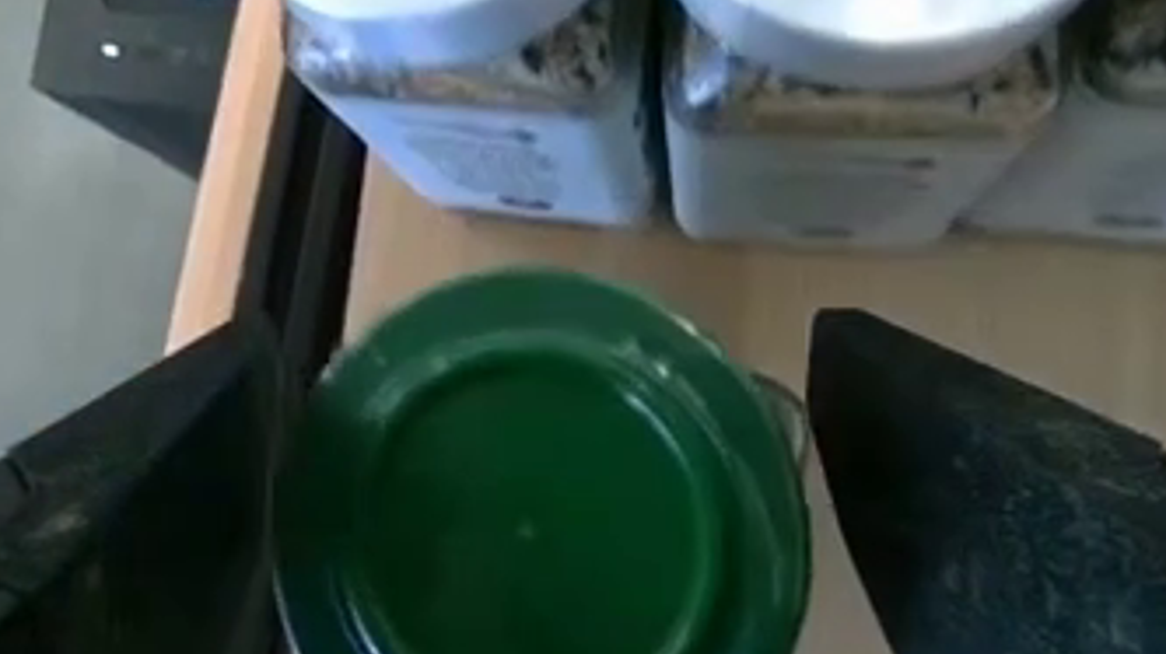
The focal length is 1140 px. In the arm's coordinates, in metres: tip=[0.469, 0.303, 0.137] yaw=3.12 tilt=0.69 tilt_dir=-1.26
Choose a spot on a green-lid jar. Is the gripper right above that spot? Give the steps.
Green-lid jar: pixel (530, 508)
Going straight down, the gripper lands at: (554, 360)
Error right in the image ≈ 0.001 m
Error up in the image ≈ -0.014 m
Image right, in the arm's axes = (cos(yaw), sin(yaw)) = (cos(3.12), sin(3.12)) = (-1.000, 0.022)
Image up, in the arm's axes = (-sin(yaw), cos(yaw)) = (-0.022, -1.000)
Move = error right × image right + error up × image up = 0.001 × (-1.000, 0.022) + (-0.014) × (-0.022, -1.000) = (-0.001, 0.014) m
New position = tip + move = (0.469, 0.303) + (-0.001, 0.014) = (0.468, 0.317) m
Distance to move = √((-0.001)² + 0.014²) = 0.014 m
Lined up (within 0.02 m)? 0.014 < 0.02, so yes
